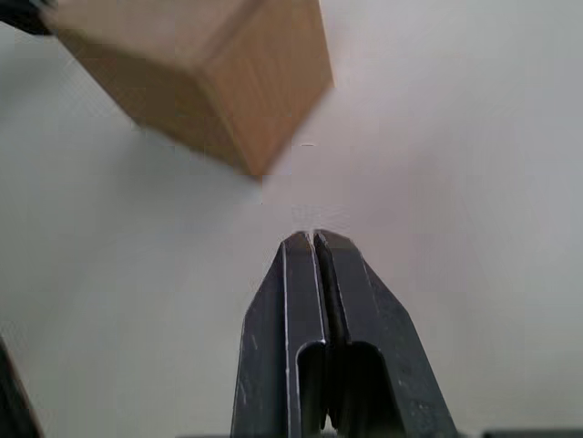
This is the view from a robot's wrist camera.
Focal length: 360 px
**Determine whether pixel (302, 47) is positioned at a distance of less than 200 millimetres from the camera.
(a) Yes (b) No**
a

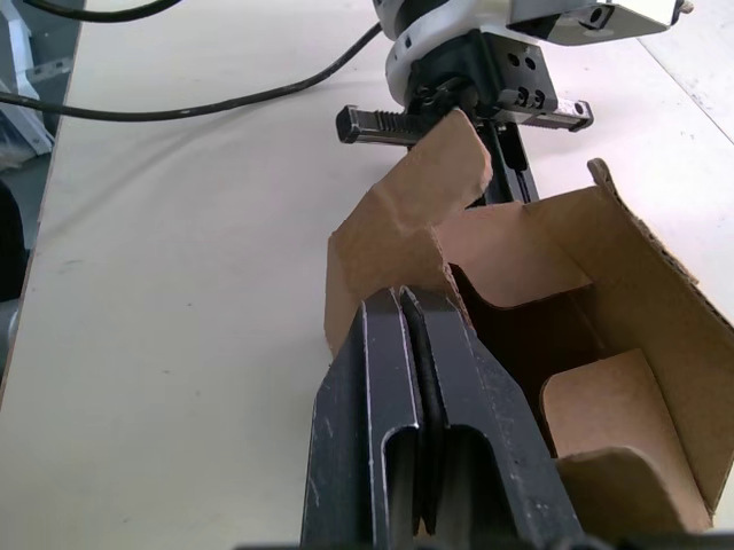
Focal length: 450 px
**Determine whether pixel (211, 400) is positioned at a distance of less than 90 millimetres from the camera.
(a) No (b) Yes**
a

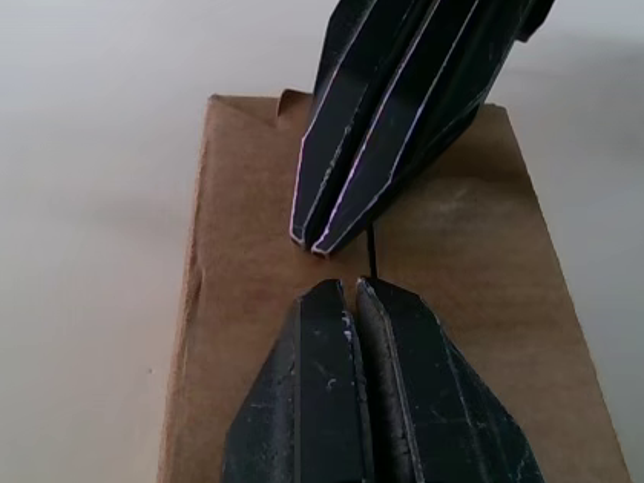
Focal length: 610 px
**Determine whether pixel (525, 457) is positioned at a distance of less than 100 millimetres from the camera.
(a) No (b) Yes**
b

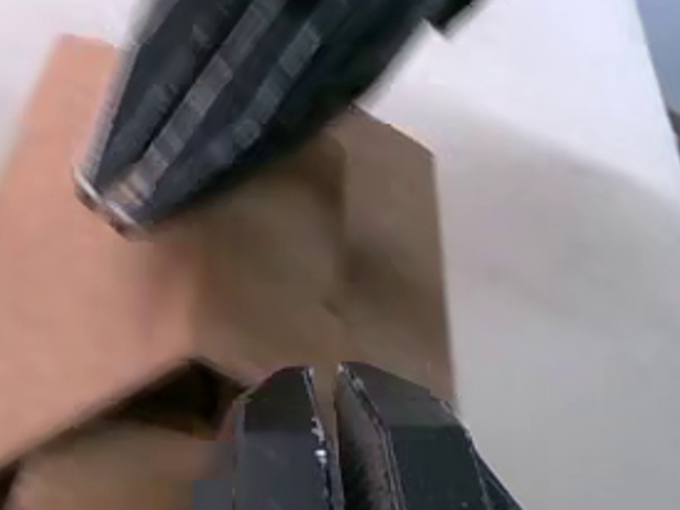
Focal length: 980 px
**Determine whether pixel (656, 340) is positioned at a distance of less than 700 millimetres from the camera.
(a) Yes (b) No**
a

